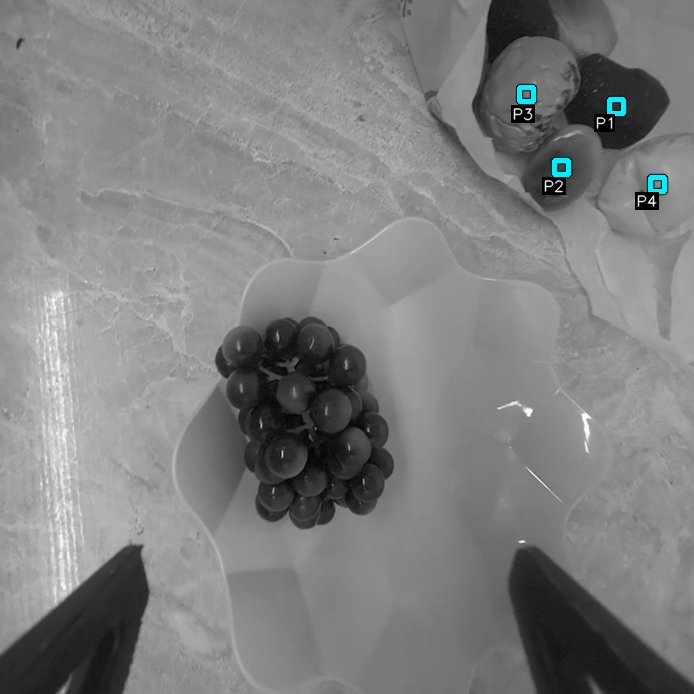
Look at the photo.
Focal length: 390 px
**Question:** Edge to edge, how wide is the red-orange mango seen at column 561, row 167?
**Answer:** 4.7 centimeters.

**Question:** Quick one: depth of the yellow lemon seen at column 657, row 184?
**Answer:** 31.3 centimeters.

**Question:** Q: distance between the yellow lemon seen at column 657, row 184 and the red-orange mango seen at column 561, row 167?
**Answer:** 8.5 centimeters.

